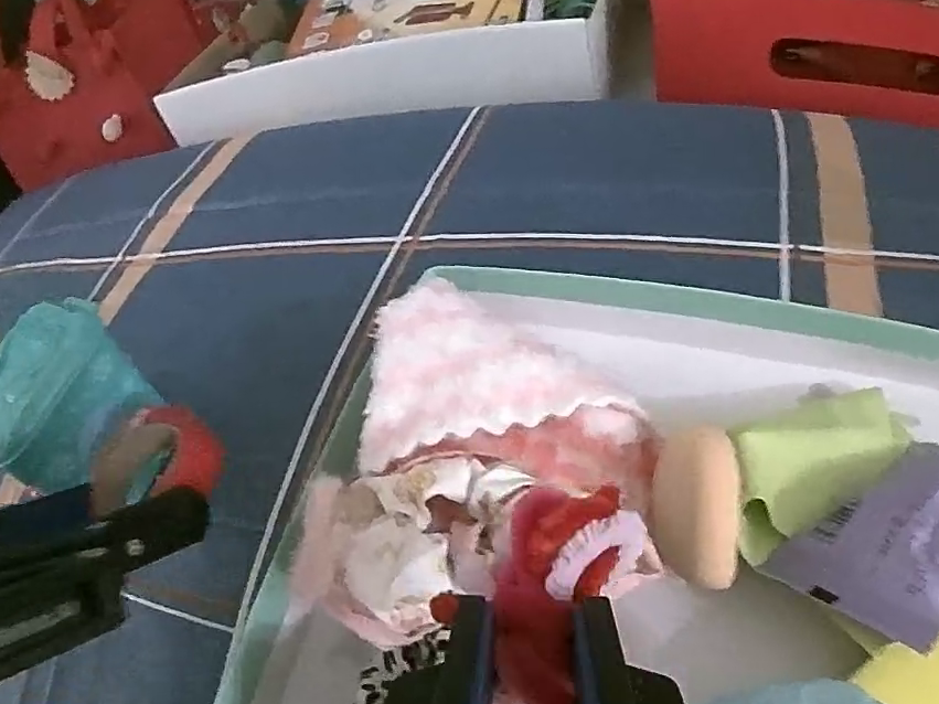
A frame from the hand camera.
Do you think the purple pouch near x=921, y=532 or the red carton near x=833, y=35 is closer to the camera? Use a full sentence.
In the depth comparison of the purple pouch near x=921, y=532 and the red carton near x=833, y=35, the closer one is the purple pouch.
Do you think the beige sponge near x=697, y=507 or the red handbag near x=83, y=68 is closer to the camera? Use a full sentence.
In the depth comparison of the beige sponge near x=697, y=507 and the red handbag near x=83, y=68, the closer one is the beige sponge.
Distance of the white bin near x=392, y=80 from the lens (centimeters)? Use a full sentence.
The distance from the camera to the white bin near x=392, y=80 is 46.6 centimeters.
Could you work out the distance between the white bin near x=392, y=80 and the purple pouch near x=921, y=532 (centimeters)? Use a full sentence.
The Euclidean distance from the white bin near x=392, y=80 to the purple pouch near x=921, y=532 measures 47.7 centimeters.
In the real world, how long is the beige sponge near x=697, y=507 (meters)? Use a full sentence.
Based on the photo, the length of the beige sponge near x=697, y=507 is estimated at 0.047 meters.
